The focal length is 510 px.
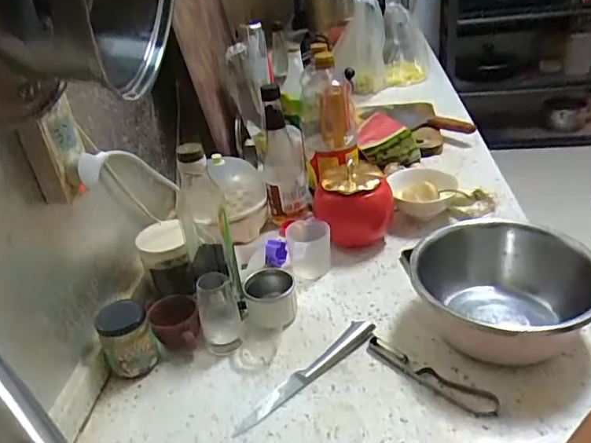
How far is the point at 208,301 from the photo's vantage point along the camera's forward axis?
0.637 metres

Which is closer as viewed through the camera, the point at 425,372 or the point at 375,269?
the point at 425,372

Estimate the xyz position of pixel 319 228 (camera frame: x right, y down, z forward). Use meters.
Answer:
(0.037, 0.010, 0.781)

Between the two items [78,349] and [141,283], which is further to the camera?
[141,283]

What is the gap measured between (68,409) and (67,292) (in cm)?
12.9

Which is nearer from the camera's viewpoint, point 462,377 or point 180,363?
point 462,377

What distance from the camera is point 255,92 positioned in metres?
0.973

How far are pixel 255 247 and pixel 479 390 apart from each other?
41.8 centimetres

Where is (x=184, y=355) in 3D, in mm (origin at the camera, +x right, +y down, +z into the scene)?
(-143, 173, 659)

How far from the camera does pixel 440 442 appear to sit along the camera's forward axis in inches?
20.31

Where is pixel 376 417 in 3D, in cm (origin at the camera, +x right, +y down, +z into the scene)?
(8.6, 21.0, 54.7)

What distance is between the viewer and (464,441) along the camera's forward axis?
20.25 inches

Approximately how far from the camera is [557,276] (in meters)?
0.628

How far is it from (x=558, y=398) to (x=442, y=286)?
0.204 meters

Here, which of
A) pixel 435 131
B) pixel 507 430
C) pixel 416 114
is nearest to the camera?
pixel 507 430

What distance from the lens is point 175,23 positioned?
826 millimetres

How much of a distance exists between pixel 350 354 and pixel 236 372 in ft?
0.461

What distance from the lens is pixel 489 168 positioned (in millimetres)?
1056

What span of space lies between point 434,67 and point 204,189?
131.6cm

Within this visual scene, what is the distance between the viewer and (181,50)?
0.816 m

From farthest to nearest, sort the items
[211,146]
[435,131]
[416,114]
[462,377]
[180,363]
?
[416,114] > [435,131] > [211,146] > [180,363] > [462,377]

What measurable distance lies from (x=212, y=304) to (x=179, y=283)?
9.6 centimetres

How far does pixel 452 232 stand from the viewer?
0.695m
